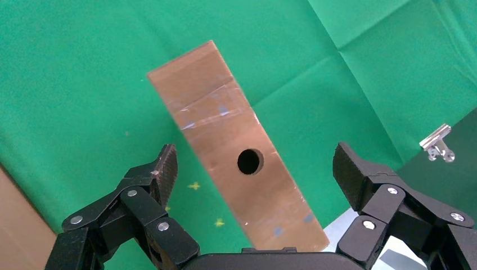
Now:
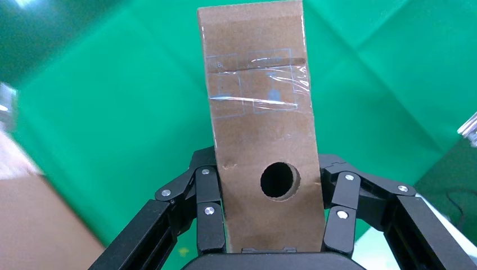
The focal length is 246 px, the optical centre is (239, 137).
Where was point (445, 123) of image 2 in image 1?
[409, 136]
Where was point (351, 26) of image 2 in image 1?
[338, 23]
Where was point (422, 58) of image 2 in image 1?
[400, 69]
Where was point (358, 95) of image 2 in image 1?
[334, 96]
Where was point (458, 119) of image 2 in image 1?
[421, 134]
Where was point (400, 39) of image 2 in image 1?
[383, 46]
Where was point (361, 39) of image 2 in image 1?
[346, 38]
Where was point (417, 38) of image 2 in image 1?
[399, 48]
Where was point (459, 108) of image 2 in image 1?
[424, 123]
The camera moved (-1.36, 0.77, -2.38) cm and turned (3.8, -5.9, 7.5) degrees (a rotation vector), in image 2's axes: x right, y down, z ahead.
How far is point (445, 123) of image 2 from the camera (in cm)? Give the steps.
Match in image 1: (409, 136)
Lens distortion: small
Corrected for the turn = (409, 136) rotated by (-3.8, 5.9, -7.5) degrees = (448, 127)
Shift in y = 127 - 123 = 4 px, too small to triangulate
Depth by eye ~ 48.5 cm
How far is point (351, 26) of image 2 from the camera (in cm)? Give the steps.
Match in image 1: (338, 23)
Lens distortion: small
Corrected for the turn = (338, 23) rotated by (-3.8, 5.9, -7.5) degrees = (350, 24)
Shift in y = 24 - 26 = -2 px, too small to triangulate
Depth by eye ~ 45.6 cm
